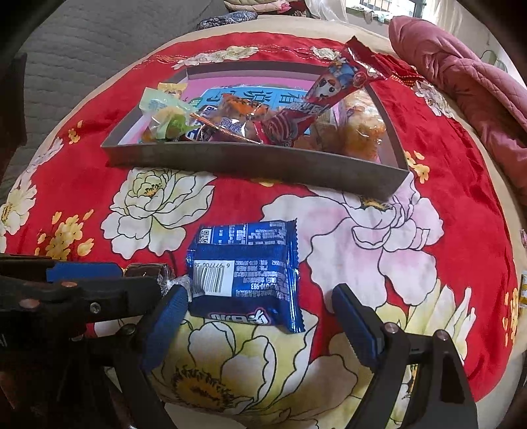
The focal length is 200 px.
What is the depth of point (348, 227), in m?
0.136
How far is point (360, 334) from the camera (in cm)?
7.3
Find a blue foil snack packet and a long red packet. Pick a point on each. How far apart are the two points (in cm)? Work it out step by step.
Blue foil snack packet: at (247, 264), depth ≈ 10.9 cm
Long red packet: at (336, 86), depth ≈ 10.0 cm
Offset in the image plane ≈ 12.6 cm
Depth offset = 10.9 − 10.0 = 0.9 cm
Straight-line distance = √(offset in the image plane² + depth offset²) = √(12.6² + 0.9²) = 12.6 cm
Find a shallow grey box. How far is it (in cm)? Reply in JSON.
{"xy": [247, 162], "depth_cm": 15.1}
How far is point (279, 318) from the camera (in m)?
0.104
